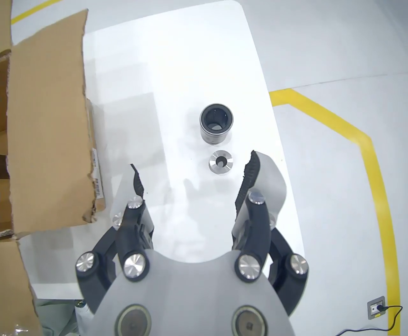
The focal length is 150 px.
Depth reading at point <40, 196>?
A) 27.9 cm
B) 13.6 cm
C) 57.4 cm

B

Find the depth of point <72, 196>.
A) 13.0 cm
B) 7.2 cm
C) 23.6 cm

A

Distance of point <218, 203> from the lens?
A) 88.9 cm
B) 42.0 cm
C) 61.1 cm
D) 28.9 cm

D

What's the straight distance from point <147, 224> over to point <98, 265>?
A) 2.9 cm
B) 5.5 cm

A

what is the distance from camera to point <74, 19> minus the distance to point <98, 265>
A) 8.0 cm
B) 3.7 cm
C) 1.7 cm
D) 17.4 cm

A

Based on this photo, what's the distance between point <232, 294> and point <40, 196>?
A) 30.5 cm
B) 81.1 cm
C) 18.7 cm
D) 49.7 cm

C

Need depth of point <147, 224> from the camera.
A) 28.7 cm
B) 16.0 cm
C) 5.0 cm
D) 8.9 cm

D

What's the depth to point <232, 294>?
A) 7.2 cm
B) 5.1 cm

B

